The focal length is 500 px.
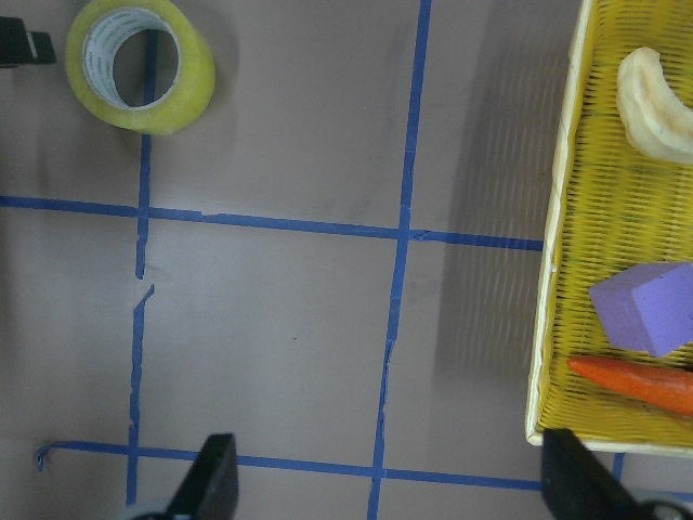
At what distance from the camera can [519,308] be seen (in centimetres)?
47.2

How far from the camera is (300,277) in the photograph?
0.471 m

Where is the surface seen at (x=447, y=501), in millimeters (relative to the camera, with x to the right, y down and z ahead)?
(98, 236, 494)

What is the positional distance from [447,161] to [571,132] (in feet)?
0.344

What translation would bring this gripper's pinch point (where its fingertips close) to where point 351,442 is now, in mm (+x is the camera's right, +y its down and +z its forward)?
(-9, 118, 328)

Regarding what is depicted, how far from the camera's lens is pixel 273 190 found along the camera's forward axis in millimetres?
462

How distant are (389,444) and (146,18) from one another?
440 mm

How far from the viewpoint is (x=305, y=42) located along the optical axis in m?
0.447

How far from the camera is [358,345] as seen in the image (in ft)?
1.566

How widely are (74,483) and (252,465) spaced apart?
7.12 inches

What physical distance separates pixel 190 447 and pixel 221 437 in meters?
0.392

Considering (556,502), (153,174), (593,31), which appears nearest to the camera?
(556,502)

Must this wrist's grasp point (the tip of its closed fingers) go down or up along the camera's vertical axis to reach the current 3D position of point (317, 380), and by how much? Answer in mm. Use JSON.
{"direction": "down", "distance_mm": 56}

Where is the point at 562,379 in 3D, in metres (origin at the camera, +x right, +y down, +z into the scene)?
(0.199, 0.109, 0.465)

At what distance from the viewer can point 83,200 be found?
1.529 ft

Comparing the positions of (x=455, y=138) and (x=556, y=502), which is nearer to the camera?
(x=556, y=502)

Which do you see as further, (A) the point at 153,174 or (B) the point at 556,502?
(A) the point at 153,174

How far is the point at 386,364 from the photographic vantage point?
479mm

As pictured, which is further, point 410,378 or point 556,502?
point 410,378

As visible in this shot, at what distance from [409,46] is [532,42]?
4.26 inches

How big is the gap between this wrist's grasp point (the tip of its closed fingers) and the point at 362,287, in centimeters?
31.2

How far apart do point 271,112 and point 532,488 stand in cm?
43.8

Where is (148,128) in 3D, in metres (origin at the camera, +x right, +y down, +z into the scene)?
(-0.165, -0.111, 0.417)

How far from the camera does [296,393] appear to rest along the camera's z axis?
19.05 inches

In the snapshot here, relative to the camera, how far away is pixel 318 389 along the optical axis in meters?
0.483

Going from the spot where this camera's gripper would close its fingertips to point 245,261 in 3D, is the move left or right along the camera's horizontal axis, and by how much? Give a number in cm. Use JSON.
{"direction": "left", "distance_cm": 10.8}

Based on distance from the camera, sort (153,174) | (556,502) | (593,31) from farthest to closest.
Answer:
(153,174) → (593,31) → (556,502)
